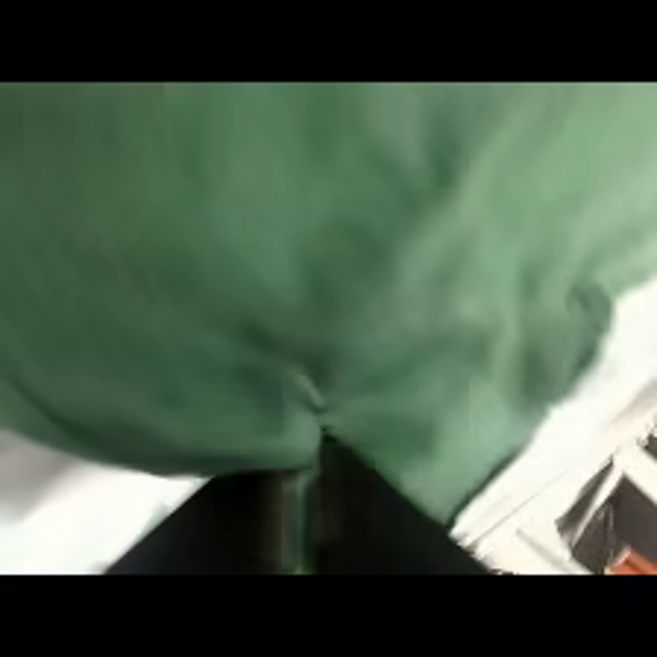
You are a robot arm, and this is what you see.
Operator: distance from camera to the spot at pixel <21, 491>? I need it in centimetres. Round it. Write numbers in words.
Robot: Twelve centimetres
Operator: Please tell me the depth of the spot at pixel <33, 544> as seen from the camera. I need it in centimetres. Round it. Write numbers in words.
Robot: Thirteen centimetres
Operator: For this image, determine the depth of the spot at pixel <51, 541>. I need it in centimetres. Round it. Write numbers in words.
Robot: Thirteen centimetres
